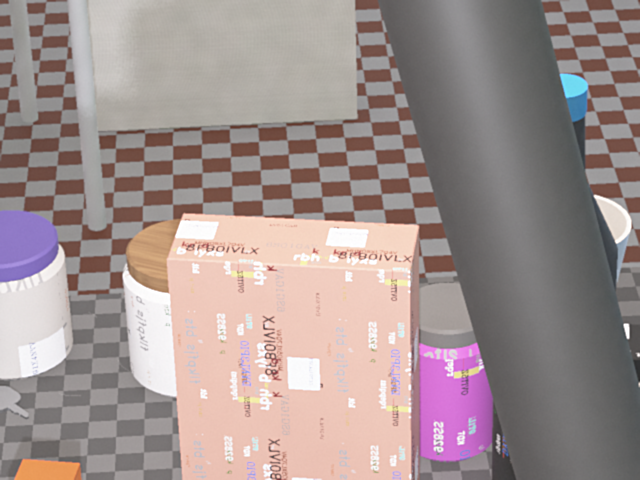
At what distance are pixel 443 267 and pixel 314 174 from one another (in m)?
0.344

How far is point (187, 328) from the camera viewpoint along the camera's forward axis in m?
1.412

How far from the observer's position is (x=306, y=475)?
1.460 metres

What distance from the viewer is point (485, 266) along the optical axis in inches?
41.69

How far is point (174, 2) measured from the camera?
3677mm

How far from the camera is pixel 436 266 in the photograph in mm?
3420

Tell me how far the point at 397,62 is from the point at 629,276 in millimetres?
738

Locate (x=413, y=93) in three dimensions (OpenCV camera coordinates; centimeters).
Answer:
(4.2, -6.6, 103.1)

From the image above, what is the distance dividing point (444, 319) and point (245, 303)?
162 millimetres

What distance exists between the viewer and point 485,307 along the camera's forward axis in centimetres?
107.3

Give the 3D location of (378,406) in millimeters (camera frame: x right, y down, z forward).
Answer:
(36, 104, 1423)

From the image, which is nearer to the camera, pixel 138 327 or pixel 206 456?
pixel 206 456

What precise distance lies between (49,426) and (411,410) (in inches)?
11.62

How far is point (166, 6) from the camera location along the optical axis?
12.073 feet

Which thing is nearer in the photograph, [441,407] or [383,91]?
[441,407]

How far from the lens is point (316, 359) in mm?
1410
